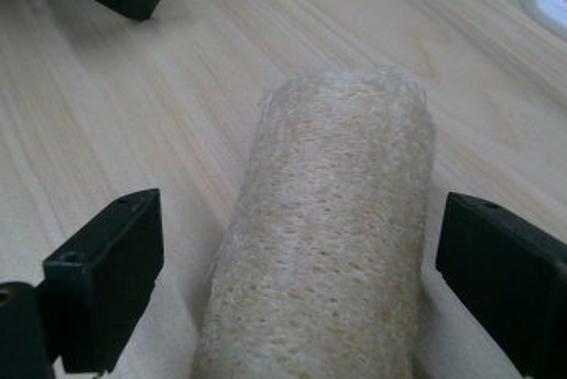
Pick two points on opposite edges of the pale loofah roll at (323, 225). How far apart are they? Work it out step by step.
Physical size ≈ 4.3 cm
Edge pixels: (233, 216), (421, 235)
Size in pixels = √((421 - 233)² + (235 - 216)²) = 189 px
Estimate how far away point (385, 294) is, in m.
0.069
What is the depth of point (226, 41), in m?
0.162
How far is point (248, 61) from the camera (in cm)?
15.6
